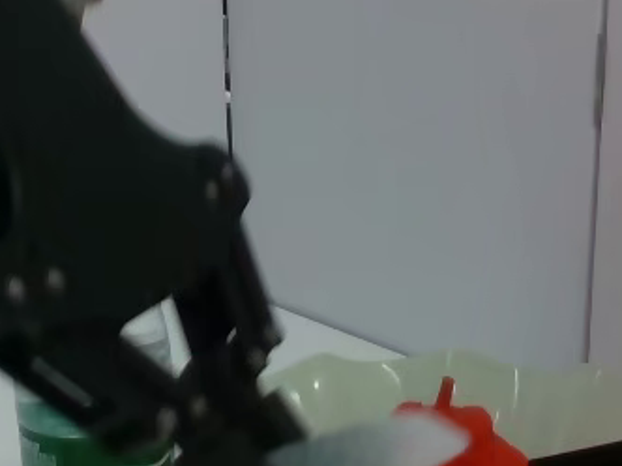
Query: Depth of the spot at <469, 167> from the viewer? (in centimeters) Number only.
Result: 69.7
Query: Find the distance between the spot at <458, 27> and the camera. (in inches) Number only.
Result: 27.2
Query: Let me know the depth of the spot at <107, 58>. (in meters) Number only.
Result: 0.873
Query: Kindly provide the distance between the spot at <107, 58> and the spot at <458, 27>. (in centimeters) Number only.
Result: 30.2
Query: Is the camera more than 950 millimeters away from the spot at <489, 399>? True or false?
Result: False.
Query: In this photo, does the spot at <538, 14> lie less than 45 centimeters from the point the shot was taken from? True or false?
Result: False.
